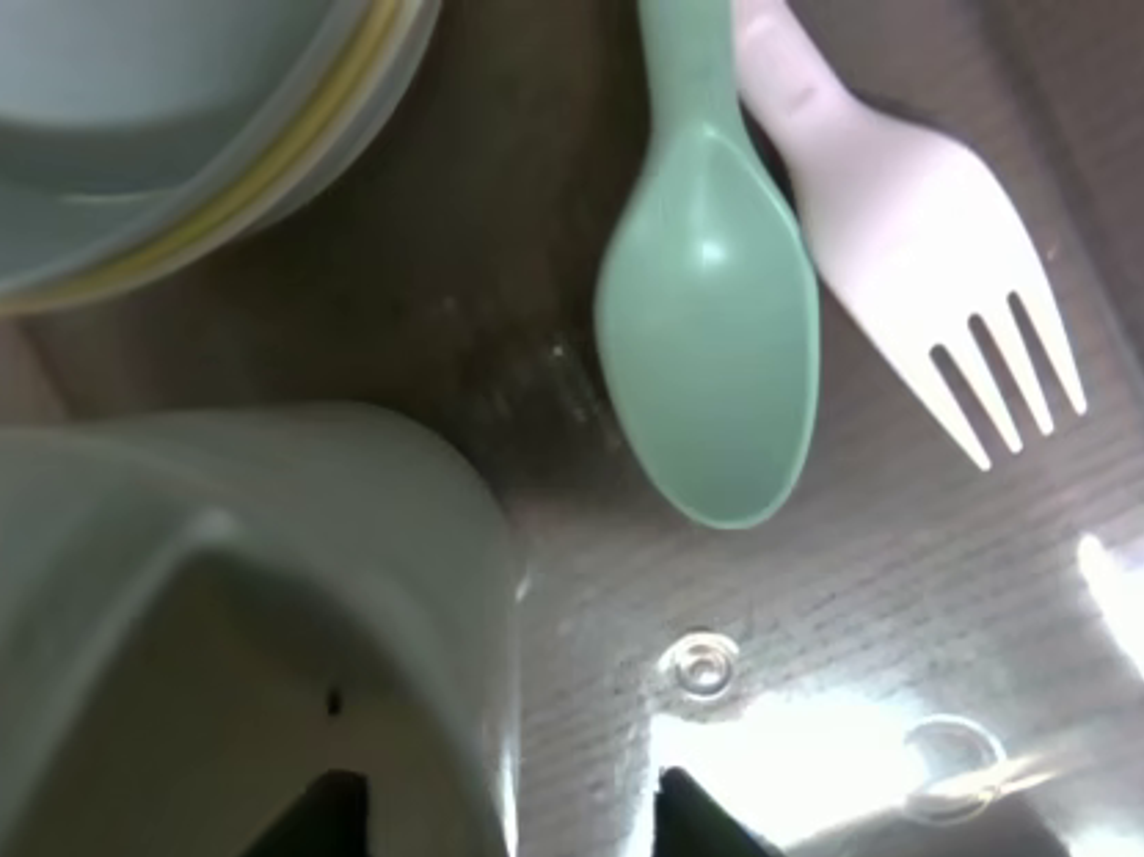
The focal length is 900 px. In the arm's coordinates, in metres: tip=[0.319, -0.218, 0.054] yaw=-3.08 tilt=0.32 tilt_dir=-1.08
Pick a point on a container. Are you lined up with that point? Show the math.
Container: pixel (897, 648)
Going straight down, the gripper lands at: (535, 636)
Error right in the picture ≈ 0.060 m
Error up in the picture ≈ 0.000 m
Picture right, in the arm's axes = (cos(yaw), sin(yaw)) = (cos(-3.08), sin(-3.08)) = (-0.998, -0.062)
Picture up, in the arm's axes = (-sin(yaw), cos(yaw)) = (0.062, -0.998)
Move = error right × picture right + error up × picture up = 0.060 × (-0.998, -0.062) + 0.000 × (0.062, -0.998) = (-0.060, -0.004) m
Goal = tip + move = (0.319, -0.218) + (-0.060, -0.004) = (0.259, -0.222) m
Length of the move = √((-0.060)² + (-0.004)²) = 0.060 m
Lined up (within 0.02 m)? 0.060 ≥ 0.02, so no
